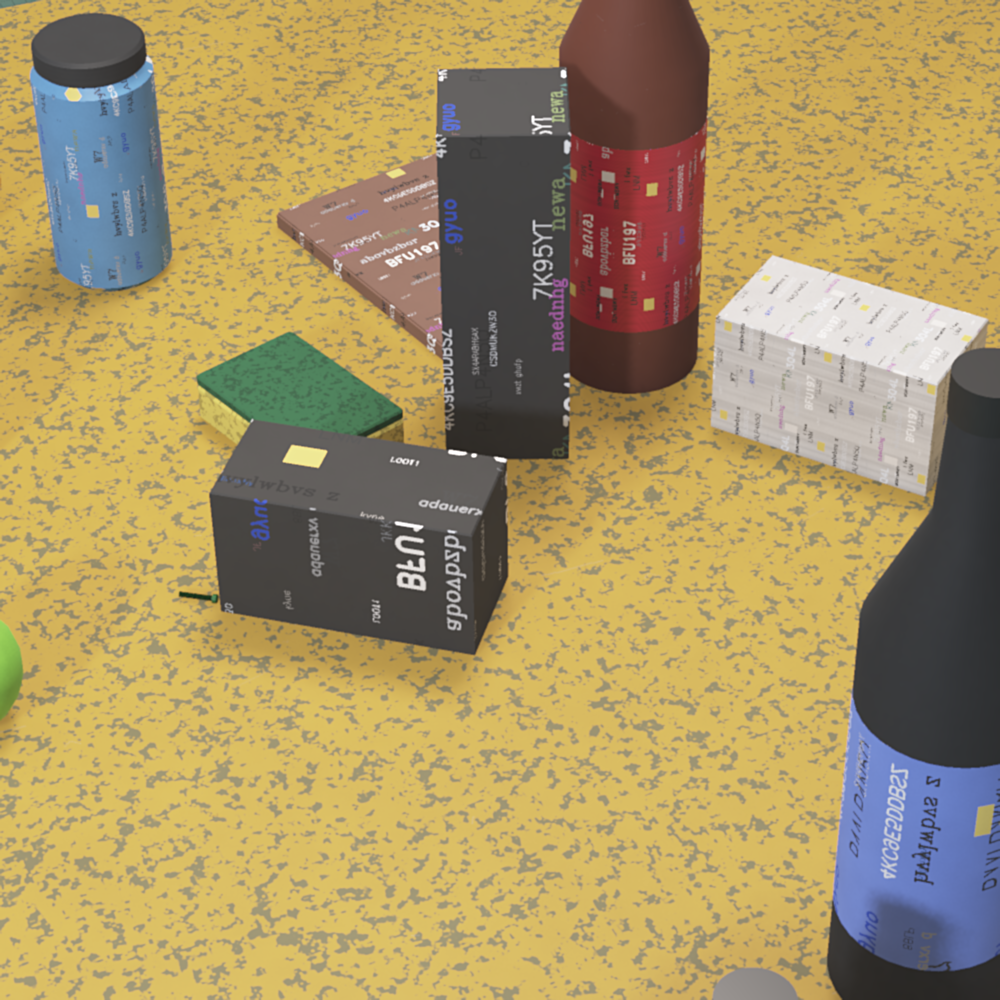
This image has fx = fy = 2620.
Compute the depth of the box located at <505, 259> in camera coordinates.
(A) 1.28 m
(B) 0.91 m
A
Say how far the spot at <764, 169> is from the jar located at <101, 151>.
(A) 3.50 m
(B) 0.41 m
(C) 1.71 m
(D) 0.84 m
B
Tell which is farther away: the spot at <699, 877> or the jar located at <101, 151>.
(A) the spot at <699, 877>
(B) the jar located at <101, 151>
B
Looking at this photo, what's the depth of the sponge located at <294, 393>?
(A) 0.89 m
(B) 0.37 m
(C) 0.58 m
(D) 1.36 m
D
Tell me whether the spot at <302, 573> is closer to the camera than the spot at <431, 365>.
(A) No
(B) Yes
B
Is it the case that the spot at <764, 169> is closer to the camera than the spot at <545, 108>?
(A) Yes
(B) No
B
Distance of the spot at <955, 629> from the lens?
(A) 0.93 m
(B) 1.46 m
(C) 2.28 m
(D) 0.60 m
A
